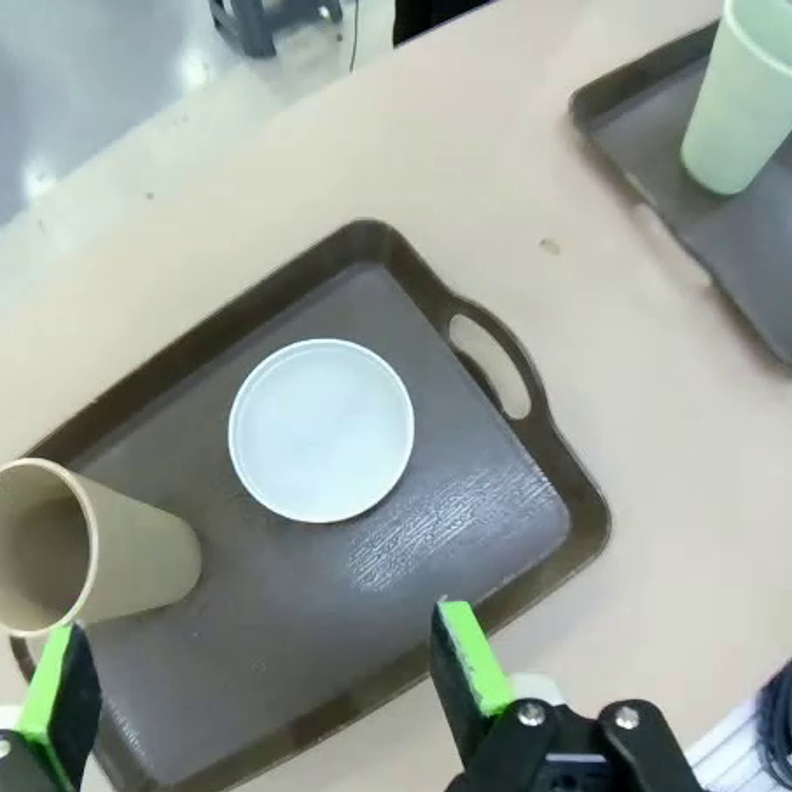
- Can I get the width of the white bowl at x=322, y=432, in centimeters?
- Probably around 11cm.
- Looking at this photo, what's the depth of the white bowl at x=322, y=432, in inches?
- Somewhere near 17in.
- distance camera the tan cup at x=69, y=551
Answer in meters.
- Approximately 0.38m.
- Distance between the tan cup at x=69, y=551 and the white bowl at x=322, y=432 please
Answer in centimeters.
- Roughly 18cm in a straight line.
